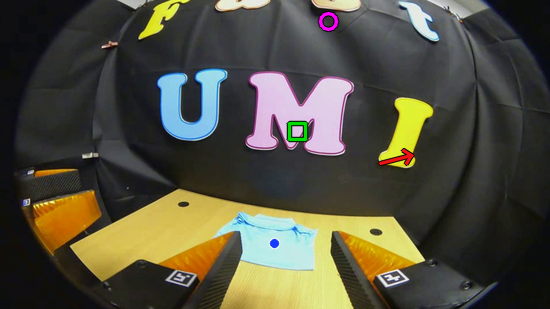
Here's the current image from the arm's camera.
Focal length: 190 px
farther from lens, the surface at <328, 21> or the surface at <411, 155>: the surface at <411, 155>
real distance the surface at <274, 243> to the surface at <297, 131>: 44.4 centimeters
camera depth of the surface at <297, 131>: 62.8 centimeters
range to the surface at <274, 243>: 55.4 centimeters
